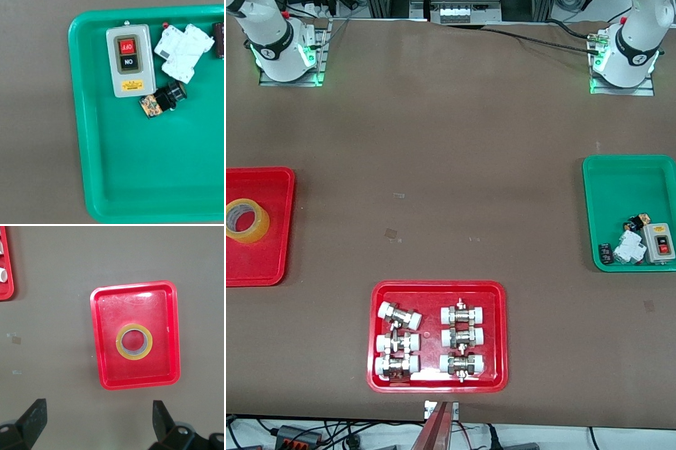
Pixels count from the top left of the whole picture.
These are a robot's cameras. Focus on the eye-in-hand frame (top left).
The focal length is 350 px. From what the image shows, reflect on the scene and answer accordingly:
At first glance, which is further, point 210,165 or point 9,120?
point 9,120

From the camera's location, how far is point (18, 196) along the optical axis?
0.623 m

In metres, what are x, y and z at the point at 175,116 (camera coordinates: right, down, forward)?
(0.100, 0.007, 0.537)

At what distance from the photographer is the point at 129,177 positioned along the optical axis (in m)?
0.577

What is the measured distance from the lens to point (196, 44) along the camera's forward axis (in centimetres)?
47.4

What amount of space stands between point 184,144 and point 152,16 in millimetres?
204

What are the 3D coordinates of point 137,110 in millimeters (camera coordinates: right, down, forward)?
(40, -3, 546)

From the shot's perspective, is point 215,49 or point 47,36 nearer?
point 215,49

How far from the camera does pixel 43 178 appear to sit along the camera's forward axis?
607 mm

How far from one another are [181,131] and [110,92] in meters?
0.127

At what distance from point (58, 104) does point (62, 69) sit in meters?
0.055

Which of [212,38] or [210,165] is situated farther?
[210,165]

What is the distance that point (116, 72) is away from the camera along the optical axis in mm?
487

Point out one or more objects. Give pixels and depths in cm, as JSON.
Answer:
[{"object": "green tray", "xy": [164, 178], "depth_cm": 56.6}]

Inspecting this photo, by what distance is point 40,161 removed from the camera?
1.969 ft

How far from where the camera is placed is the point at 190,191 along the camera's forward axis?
1.848 feet

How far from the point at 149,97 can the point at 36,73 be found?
18.3cm

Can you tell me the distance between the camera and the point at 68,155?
0.589m
